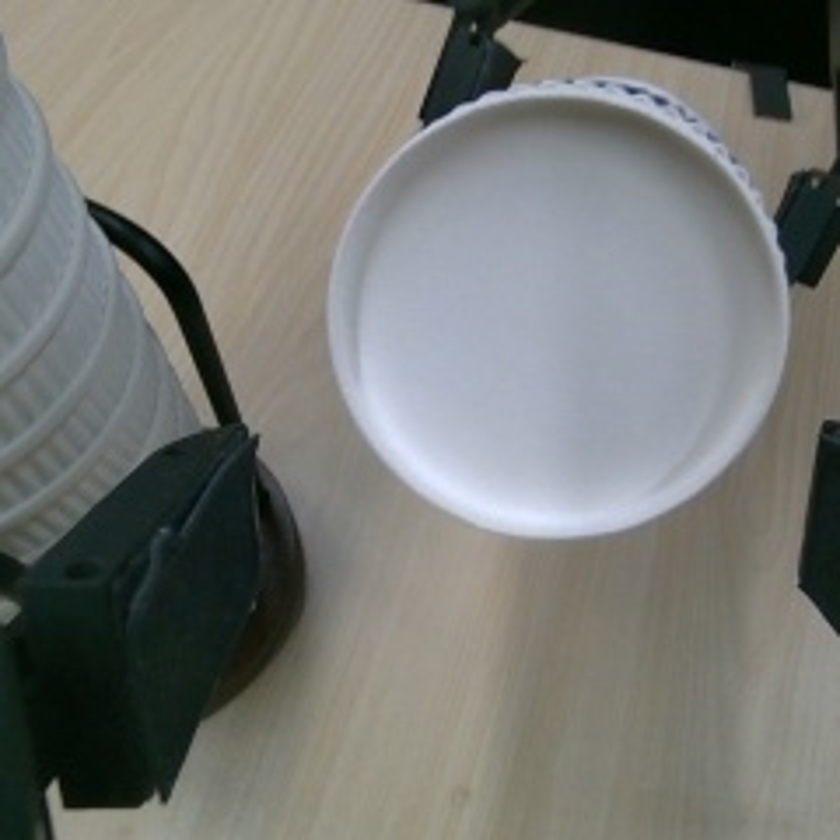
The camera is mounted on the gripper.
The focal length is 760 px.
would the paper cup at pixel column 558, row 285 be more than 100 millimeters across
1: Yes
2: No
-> 2
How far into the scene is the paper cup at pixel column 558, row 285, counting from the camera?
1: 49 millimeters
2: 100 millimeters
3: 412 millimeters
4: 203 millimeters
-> 2
